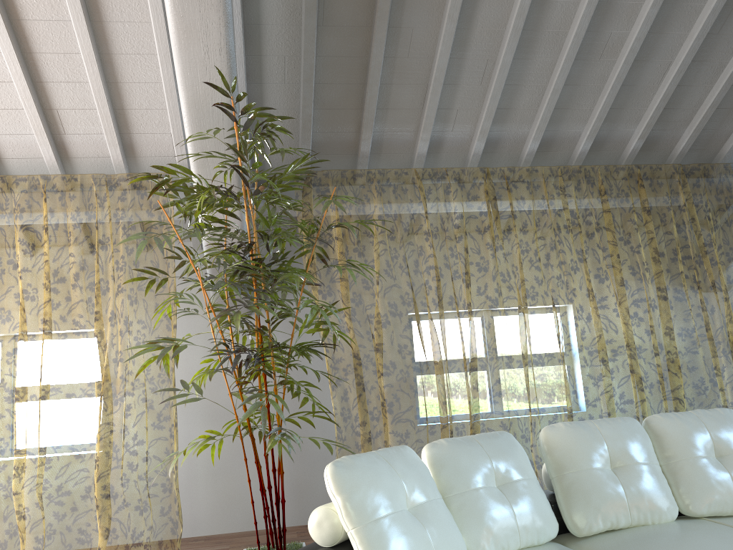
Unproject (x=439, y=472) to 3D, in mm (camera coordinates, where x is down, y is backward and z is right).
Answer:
(722, -2325, 266)

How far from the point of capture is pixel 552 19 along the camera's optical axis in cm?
399

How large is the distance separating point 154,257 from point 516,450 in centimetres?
986

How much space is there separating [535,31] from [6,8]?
122 inches

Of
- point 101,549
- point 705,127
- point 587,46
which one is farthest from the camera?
point 101,549

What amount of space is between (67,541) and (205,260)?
9.49m

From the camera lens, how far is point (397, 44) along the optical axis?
3.98m

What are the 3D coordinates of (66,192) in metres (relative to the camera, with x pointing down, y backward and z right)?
(-1.47, -11.31, -5.35)

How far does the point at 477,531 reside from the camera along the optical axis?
2208 mm

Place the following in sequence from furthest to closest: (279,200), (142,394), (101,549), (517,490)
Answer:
(101,549) > (142,394) > (279,200) > (517,490)

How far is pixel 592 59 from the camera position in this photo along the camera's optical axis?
4.28m

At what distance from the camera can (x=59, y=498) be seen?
10.7 meters

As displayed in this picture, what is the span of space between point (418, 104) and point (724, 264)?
6.47 meters

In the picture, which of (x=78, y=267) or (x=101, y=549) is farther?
(x=101, y=549)

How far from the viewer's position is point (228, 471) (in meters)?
4.91

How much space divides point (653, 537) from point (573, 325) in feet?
24.8

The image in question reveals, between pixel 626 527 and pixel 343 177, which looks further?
pixel 343 177

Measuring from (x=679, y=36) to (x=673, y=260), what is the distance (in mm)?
6430

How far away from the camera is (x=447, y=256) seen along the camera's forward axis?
10.6 meters

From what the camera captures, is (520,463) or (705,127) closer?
(520,463)

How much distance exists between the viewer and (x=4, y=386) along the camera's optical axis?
36.8 ft

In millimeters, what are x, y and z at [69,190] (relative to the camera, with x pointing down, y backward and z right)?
(-1512, -11315, -5301)

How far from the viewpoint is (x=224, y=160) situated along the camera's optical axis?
380 centimetres
